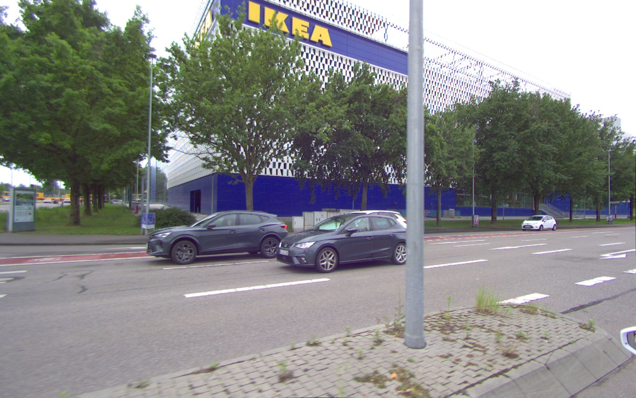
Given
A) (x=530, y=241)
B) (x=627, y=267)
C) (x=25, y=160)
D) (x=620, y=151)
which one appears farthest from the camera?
(x=620, y=151)

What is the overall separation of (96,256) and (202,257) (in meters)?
3.44

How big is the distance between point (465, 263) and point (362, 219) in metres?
3.08

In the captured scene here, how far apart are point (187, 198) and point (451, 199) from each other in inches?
1713

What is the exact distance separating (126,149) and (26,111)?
504 cm

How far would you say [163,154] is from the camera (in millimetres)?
22471

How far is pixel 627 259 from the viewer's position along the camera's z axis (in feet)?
31.6

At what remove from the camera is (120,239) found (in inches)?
625

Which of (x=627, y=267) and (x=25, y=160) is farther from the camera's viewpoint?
(x=25, y=160)

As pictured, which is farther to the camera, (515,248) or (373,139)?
(373,139)

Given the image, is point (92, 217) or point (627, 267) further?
point (92, 217)

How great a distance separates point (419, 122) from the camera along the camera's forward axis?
121 inches

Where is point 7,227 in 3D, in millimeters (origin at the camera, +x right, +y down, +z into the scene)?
(-17378, 1394, 18104)

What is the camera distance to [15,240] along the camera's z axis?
576 inches

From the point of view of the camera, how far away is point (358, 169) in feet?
88.0

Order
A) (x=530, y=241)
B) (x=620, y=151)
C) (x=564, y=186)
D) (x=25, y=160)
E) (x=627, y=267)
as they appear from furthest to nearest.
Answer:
(x=620, y=151)
(x=564, y=186)
(x=25, y=160)
(x=530, y=241)
(x=627, y=267)

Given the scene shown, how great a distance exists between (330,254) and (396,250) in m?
2.26

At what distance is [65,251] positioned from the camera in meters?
11.6

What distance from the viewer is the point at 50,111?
18473 millimetres

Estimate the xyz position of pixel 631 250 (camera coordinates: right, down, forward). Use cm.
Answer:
(1119, 171, 1174)

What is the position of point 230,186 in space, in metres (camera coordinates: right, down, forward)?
(-10.00, -1.57, 36.16)

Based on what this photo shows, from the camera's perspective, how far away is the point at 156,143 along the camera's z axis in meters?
22.8

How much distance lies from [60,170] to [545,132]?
44363 mm
